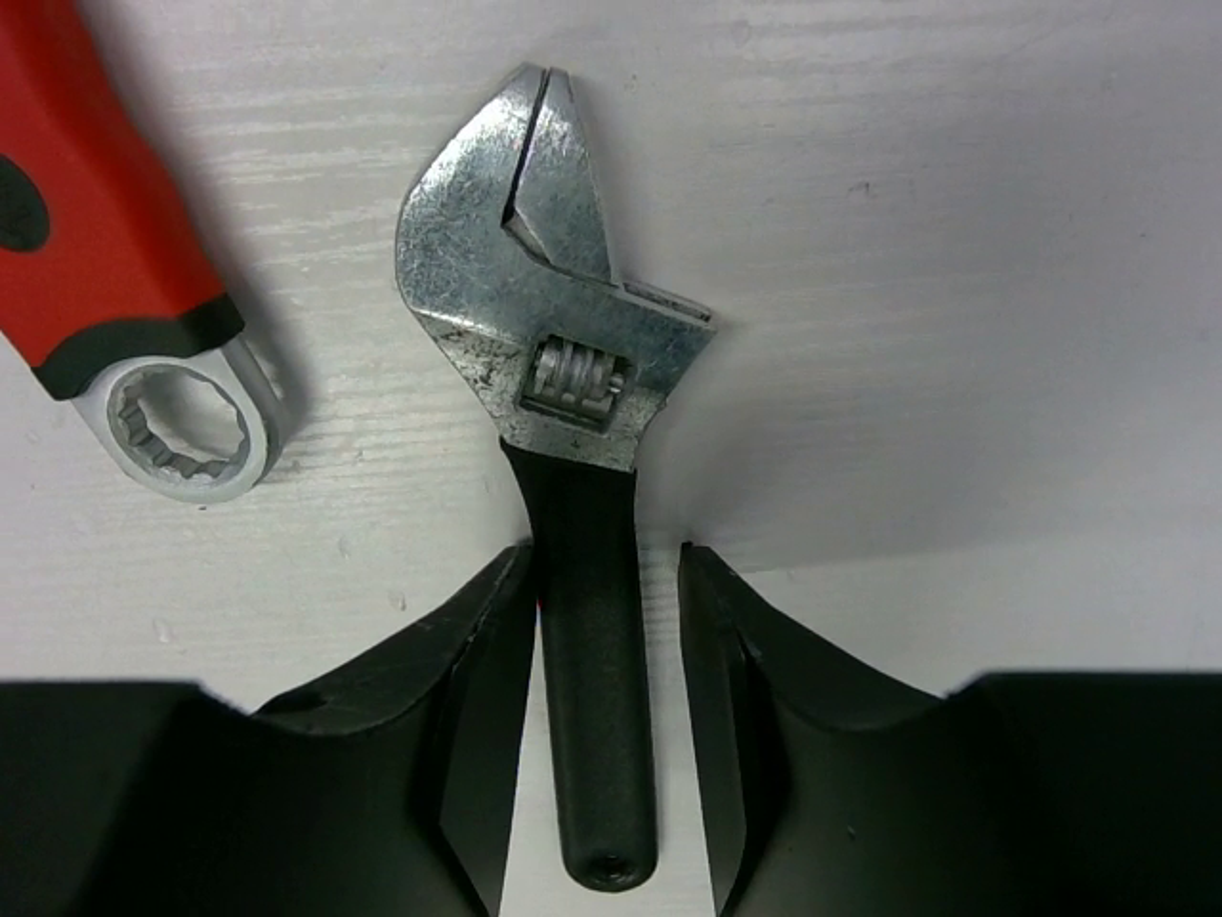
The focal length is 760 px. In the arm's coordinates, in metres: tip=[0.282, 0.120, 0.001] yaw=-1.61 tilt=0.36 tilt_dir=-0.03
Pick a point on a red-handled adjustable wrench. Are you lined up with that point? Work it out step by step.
Red-handled adjustable wrench: at (111, 291)
Where the gripper would land: (604, 560)
Offset right in the image ≈ -0.072 m
Offset up in the image ≈ 0.059 m
Image right, in the arm's axes = (cos(yaw), sin(yaw)) = (cos(-1.61), sin(-1.61)) = (-0.039, -0.999)
Image up, in the arm's axes = (-sin(yaw), cos(yaw)) = (0.999, -0.039)
Move = offset right × image right + offset up × image up = -0.072 × (-0.039, -0.999) + 0.059 × (0.999, -0.039) = (0.062, 0.070) m
New position = tip + move = (0.282, 0.120) + (0.062, 0.070) = (0.344, 0.190) m
Distance to move = √(0.062² + 0.070²) = 0.094 m
Lined up (within 0.02 m)? 0.094 ≥ 0.02, so no
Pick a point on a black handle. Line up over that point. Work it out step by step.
Black handle: at (579, 505)
Where the gripper would land: (604, 560)
Offset right in the image ≈ -0.005 m
Offset up in the image ≈ 0.018 m
Image right, in the arm's axes = (cos(yaw), sin(yaw)) = (cos(-1.61), sin(-1.61)) = (-0.039, -0.999)
Image up, in the arm's axes = (-sin(yaw), cos(yaw)) = (0.999, -0.039)
Move = offset right × image right + offset up × image up = -0.005 × (-0.039, -0.999) + 0.018 × (0.999, -0.039) = (0.018, 0.004) m
New position = tip + move = (0.282, 0.120) + (0.018, 0.004) = (0.300, 0.124) m
Distance to move = √(0.018² + 0.004²) = 0.018 m
Lined up before moving (within 0.02 m)? 0.018 < 0.02, so yes
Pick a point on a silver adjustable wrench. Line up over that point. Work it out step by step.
Silver adjustable wrench: at (569, 352)
Where the gripper would land: (604, 560)
Offset right in the image ≈ -0.005 m
Offset up in the image ≈ 0.047 m
Image right, in the arm's axes = (cos(yaw), sin(yaw)) = (cos(-1.61), sin(-1.61)) = (-0.039, -0.999)
Image up, in the arm's axes = (-sin(yaw), cos(yaw)) = (0.999, -0.039)
Move = offset right × image right + offset up × image up = -0.005 × (-0.039, -0.999) + 0.047 × (0.999, -0.039) = (0.047, 0.003) m
New position = tip + move = (0.282, 0.120) + (0.047, 0.003) = (0.329, 0.123) m
Distance to move = √(0.047² + 0.003²) = 0.047 m
Lined up before moving (within 0.02 m)? 0.047 ≥ 0.02, so no
